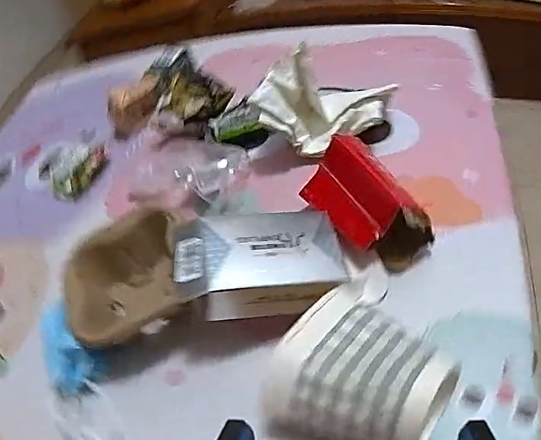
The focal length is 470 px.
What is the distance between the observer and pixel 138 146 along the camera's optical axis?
46.1 centimetres

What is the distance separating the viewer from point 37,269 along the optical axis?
0.386m

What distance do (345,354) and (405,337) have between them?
0.107 ft

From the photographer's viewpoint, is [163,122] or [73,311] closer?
[73,311]

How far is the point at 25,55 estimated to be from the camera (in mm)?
2345

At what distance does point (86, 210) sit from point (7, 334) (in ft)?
0.442

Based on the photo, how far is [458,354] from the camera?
0.804 ft

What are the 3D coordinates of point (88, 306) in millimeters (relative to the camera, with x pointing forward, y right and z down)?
(295, -125, 53)

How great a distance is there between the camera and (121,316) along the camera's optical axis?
1.054 feet

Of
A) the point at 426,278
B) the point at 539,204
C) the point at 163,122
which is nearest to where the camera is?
the point at 426,278

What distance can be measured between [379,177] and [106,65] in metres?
0.512

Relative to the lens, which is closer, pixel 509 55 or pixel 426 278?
pixel 426 278

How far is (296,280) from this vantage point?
26.0 centimetres

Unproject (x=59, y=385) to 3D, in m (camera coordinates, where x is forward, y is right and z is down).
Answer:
(0.282, -0.150, 0.104)

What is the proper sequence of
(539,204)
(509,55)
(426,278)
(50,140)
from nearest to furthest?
(426,278), (50,140), (539,204), (509,55)

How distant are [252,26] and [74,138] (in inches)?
39.54

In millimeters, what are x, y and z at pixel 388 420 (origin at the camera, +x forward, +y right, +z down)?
(193, 53, 91)

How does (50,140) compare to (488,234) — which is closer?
(488,234)

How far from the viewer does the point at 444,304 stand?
26.9 centimetres

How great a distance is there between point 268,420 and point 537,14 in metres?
1.348

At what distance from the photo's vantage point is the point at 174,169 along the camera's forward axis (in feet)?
1.377

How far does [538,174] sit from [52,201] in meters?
1.196

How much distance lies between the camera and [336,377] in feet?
0.688
